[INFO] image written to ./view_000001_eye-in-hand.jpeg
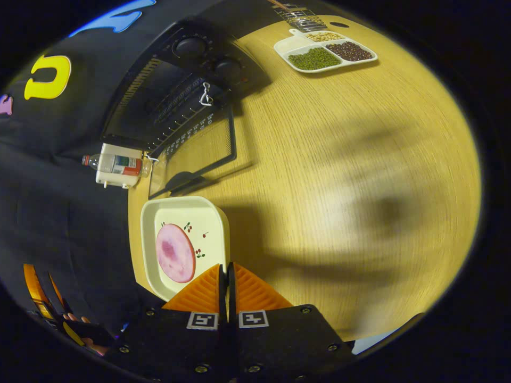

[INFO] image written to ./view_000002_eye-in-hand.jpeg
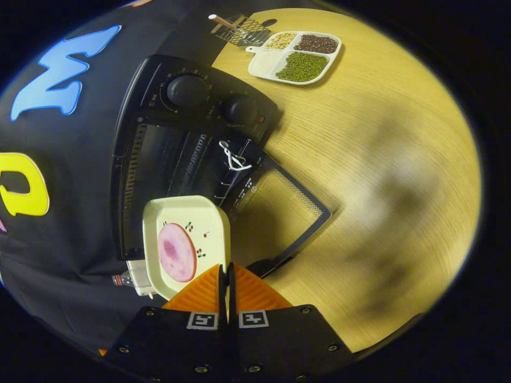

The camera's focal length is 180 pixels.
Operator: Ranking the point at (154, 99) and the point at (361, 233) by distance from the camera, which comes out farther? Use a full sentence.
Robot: Of the point at (154, 99) and the point at (361, 233), the more distant from the viewpoint is the point at (361, 233).
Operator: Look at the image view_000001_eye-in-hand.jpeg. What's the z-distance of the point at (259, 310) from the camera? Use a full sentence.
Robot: Relative to the camera, the point at (259, 310) sits at a depth of 2.9 inches.
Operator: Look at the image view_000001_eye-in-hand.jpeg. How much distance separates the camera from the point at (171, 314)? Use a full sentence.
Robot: The distance between the lens and the point at (171, 314) is 2.1 inches.
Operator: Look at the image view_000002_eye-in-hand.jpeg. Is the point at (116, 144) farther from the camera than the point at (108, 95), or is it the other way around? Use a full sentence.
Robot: For the point at (116, 144) versus the point at (108, 95), the deeper object is the point at (108, 95).
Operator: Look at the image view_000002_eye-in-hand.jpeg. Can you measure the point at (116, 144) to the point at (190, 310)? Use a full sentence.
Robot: The distance from the point at (116, 144) to the point at (190, 310) is 7.2 inches.
